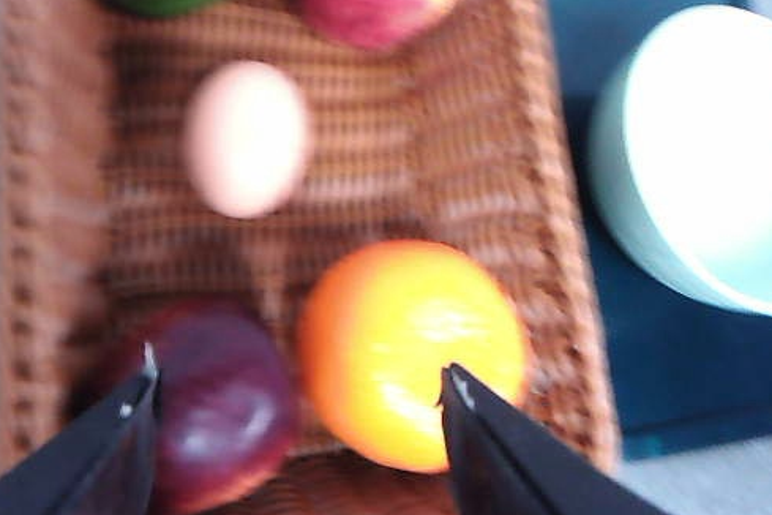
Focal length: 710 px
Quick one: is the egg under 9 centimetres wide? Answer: Yes
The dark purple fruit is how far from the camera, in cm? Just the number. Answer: 20.3
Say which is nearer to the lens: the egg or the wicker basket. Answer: wicker basket
